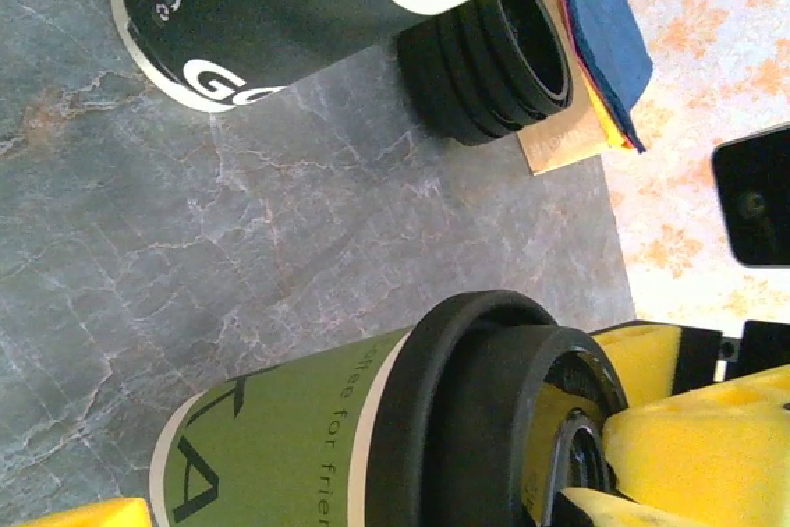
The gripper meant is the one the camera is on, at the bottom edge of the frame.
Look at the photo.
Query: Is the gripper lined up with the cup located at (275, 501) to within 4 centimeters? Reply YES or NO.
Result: YES
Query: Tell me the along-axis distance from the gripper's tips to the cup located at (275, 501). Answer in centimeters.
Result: The cup located at (275, 501): 1.8 centimeters.
